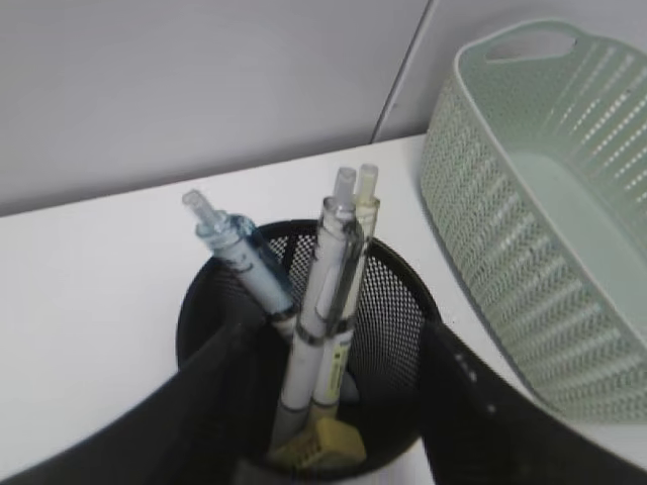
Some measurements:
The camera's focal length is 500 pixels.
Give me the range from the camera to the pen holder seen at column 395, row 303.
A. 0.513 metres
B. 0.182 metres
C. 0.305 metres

B

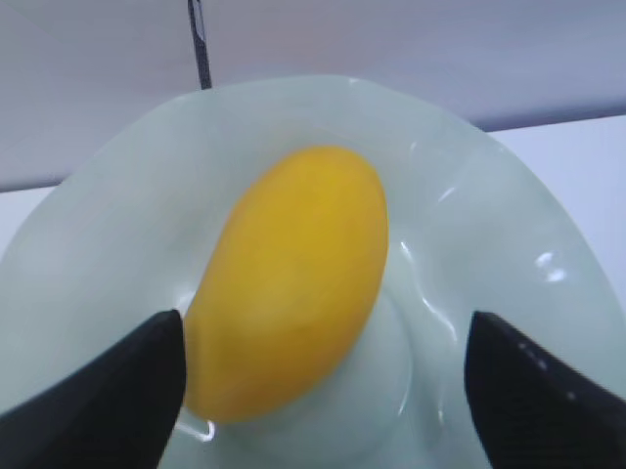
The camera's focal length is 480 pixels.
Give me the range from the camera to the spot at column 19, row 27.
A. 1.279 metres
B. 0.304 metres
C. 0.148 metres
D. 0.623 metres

C

